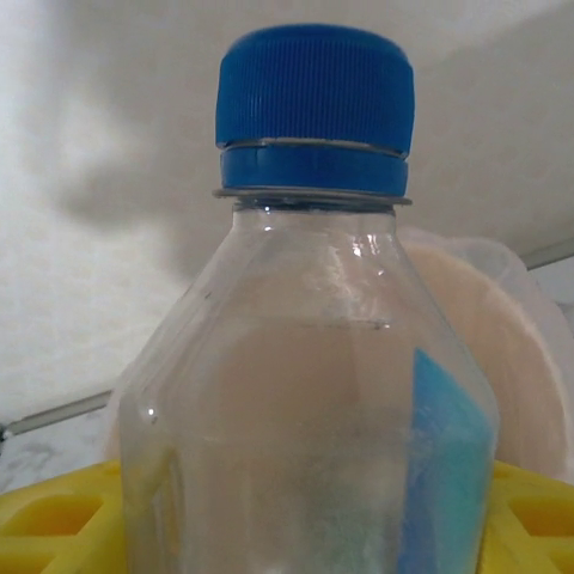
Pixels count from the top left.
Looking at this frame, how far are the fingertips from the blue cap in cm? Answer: 7.0
